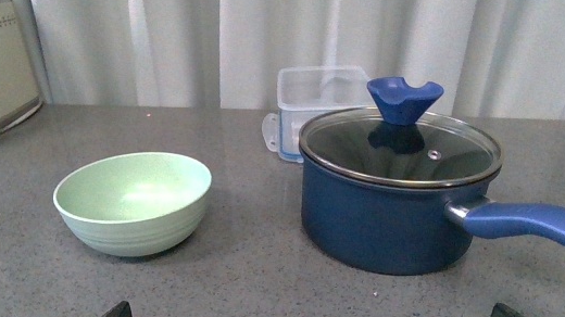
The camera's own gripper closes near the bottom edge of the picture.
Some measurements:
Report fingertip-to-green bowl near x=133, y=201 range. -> 36.7 cm
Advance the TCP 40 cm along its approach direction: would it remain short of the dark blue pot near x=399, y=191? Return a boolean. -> False
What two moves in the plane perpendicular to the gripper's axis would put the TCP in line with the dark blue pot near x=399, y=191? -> Right: 8.7 cm, then down: 7.1 cm
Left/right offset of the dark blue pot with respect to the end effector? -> Right: 8.7 cm
